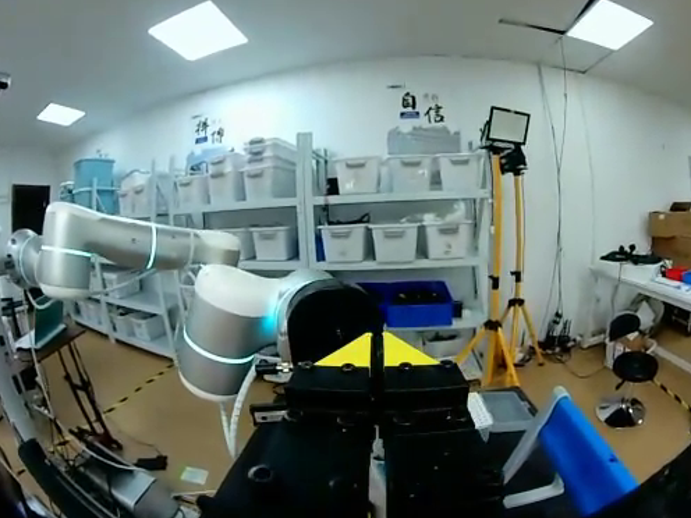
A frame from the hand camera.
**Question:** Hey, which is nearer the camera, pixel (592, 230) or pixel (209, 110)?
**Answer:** Pixel (592, 230)

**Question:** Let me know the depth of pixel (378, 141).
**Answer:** Roughly 2.22 m

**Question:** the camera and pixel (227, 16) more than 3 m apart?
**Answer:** No

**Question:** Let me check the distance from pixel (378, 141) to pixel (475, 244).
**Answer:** Roughly 1.13 m

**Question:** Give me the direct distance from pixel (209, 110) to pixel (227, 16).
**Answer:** Roughly 1.25 m

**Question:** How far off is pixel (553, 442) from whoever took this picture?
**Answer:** Roughly 0.24 m

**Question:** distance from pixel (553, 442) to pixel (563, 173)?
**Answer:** Roughly 2.56 m

